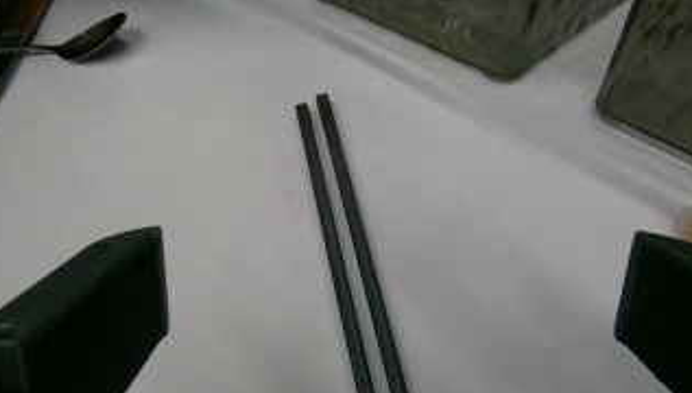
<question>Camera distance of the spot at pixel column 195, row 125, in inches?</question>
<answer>9.1 inches</answer>
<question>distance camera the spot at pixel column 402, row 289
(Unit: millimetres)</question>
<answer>161 millimetres</answer>
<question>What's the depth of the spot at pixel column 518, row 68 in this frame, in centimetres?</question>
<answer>22.5 centimetres</answer>
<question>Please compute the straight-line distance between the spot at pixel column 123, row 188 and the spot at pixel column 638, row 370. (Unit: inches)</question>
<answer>8.0 inches</answer>
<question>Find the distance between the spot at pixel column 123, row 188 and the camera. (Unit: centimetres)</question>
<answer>20.8 centimetres</answer>
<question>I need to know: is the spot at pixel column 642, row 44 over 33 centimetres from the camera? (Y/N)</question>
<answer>N</answer>
